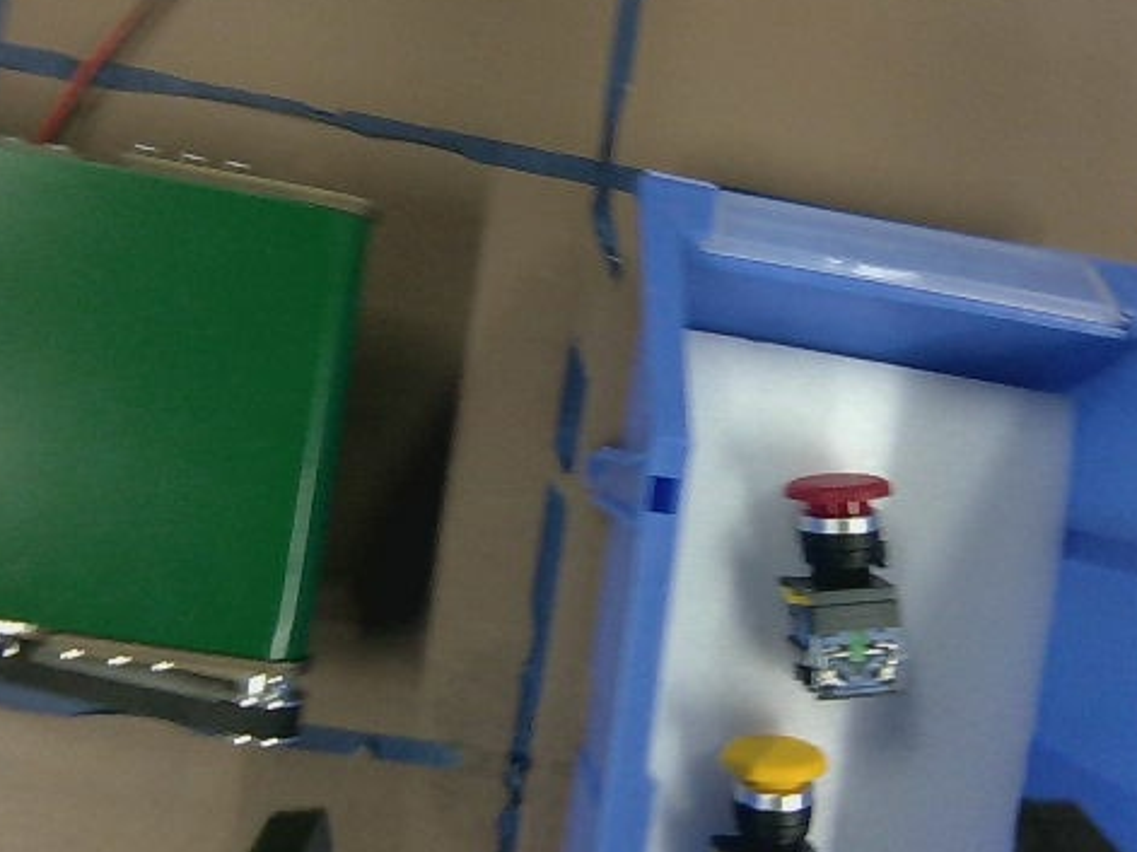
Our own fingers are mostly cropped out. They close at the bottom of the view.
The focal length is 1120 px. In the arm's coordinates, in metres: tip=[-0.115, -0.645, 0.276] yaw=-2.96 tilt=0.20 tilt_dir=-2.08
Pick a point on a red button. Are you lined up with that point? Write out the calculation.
Red button: pixel (834, 493)
Spot straight below the gripper: (527, 603)
Error right in the picture ~ 0.105 m
Error up in the picture ~ 0.042 m
Picture right, in the arm's axes = (cos(yaw), sin(yaw)) = (cos(-2.96), sin(-2.96)) = (-0.984, -0.181)
Picture up, in the arm's axes = (-sin(yaw), cos(yaw)) = (0.181, -0.984)
Move = error right * picture right + error up * picture up = 0.105 * (-0.984, -0.181) + 0.042 * (0.181, -0.984) = (-0.096, -0.060) m
Goal = tip + move = (-0.115, -0.645) + (-0.096, -0.060) = (-0.211, -0.705) m
Distance to move = sqrt((-0.096)**2 + (-0.060)**2) = 0.113 m
Lined up (within 0.02 m)? 0.113 >= 0.02, so no
